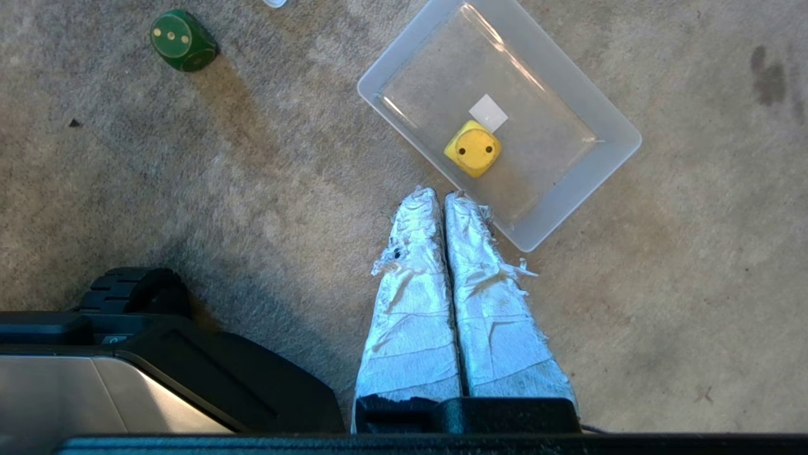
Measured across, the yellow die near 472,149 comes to 0.051 m.
